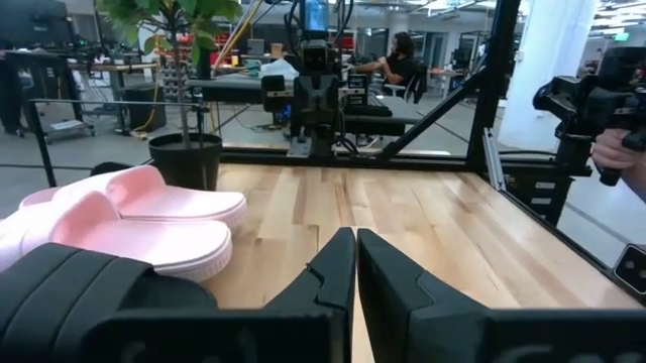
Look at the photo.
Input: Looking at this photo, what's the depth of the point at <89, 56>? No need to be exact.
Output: Approx. 3474 mm
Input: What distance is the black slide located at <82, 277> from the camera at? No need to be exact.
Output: Approx. 205 mm
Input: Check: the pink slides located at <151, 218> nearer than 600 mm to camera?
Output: Yes
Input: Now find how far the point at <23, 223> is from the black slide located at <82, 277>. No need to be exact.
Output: Approx. 126 mm
